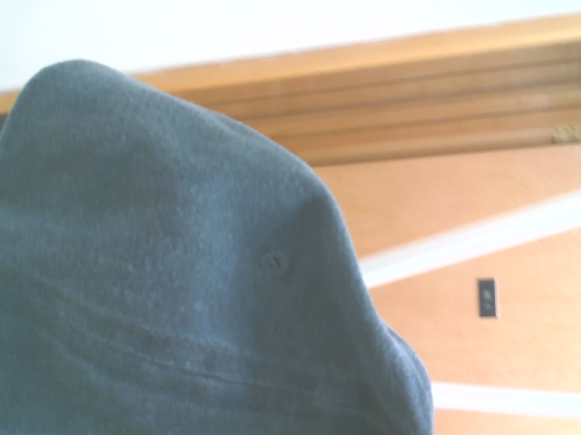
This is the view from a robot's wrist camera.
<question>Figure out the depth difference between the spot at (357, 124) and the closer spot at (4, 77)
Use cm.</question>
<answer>71 centimeters</answer>
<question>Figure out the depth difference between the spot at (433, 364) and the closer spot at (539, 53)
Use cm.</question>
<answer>18 centimeters</answer>
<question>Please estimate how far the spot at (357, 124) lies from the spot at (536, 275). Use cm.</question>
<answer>56 centimeters</answer>
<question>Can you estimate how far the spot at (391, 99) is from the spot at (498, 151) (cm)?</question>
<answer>28 centimeters</answer>
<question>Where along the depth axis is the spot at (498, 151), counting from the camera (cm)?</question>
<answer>132 centimeters</answer>
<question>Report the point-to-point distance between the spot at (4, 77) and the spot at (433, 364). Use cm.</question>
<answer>110 centimeters</answer>
